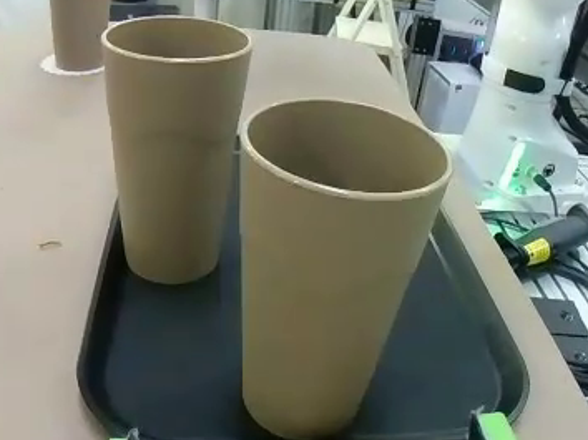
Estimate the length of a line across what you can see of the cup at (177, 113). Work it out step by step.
Real size ~ 16.7 cm
Endpoints: (177, 17), (177, 283)
Apparent size = 283 - 17 = 266 px
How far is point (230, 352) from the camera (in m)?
0.338
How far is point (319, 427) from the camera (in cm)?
28.6
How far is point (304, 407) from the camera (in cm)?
26.8
